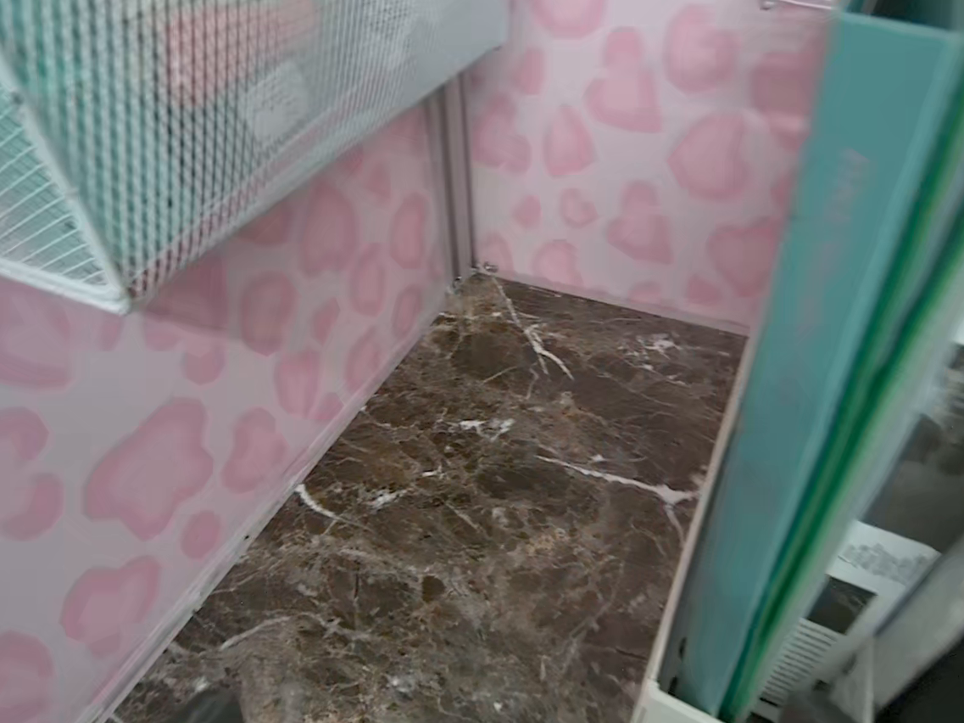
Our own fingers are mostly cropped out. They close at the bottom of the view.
the white slotted plastic file organiser seen at (115, 61) side relative to gripper (left/right): left
Vertical direction from the gripper axis to the white slotted plastic file organiser seen at (115, 61) in wrist view: up
the white slotted plastic file organiser seen at (115, 61) forward separation from the fingertips along the tool axis: 14 cm
